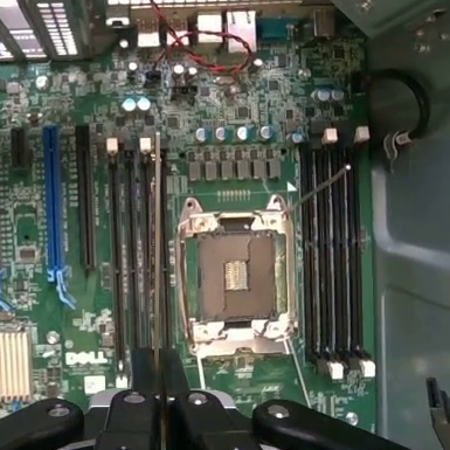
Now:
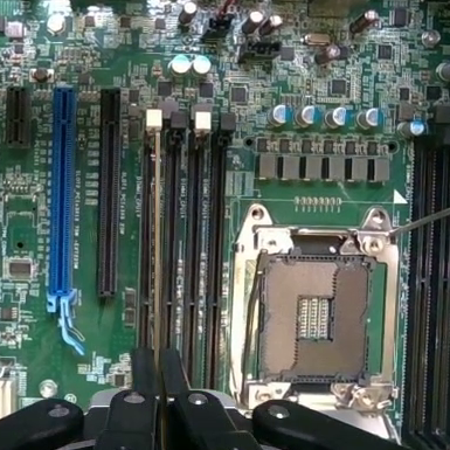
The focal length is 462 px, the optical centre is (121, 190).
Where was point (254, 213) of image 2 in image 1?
[189, 204]
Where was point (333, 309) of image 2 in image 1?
[249, 268]
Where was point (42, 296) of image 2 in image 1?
[44, 272]
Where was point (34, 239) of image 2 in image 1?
[36, 232]
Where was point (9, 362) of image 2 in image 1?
[24, 320]
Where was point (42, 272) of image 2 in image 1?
[43, 255]
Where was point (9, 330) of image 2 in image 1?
[23, 297]
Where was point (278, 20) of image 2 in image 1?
[194, 70]
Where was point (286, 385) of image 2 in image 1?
[221, 323]
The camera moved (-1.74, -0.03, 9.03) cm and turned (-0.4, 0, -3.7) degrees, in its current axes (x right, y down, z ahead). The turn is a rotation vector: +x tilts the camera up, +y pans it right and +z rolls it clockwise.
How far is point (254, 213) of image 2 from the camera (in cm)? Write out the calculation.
Match in image 1: (189, 204)
Lens distortion: small
With the camera's turn undone = (189, 204) rotated by (0.4, 0, 3.7) degrees = (188, 205)
Parallax in x = 188 - 254 = -66 px
Pixels from centre = 188 - 121 = 67 px
Depth = (focal length * move right - pixels from centre * move ahead) / parallax = (462 * (-1.74) - 67 * 9.03) / (-66) = (-803.88 - 605.01) / (-66) = -1408.89 / (-66) = 21.3 cm
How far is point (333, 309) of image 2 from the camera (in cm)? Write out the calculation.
Match in image 1: (249, 268)
Lens distortion: small
With the camera's turn undone = (249, 268) rotated by (0.4, 0, 3.7) degrees = (244, 273)
Parallax in x = 244 - 333 = -89 px
Pixels from centre = 244 - 121 = 123 px
Depth = (focal length * move right - pixels from centre * move ahead) / parallax = (462 * (-1.74) - 123 * 9.03) / (-89) = (-803.88 - 1110.69) / (-89) = -1914.57 / (-89) = 21.5 cm
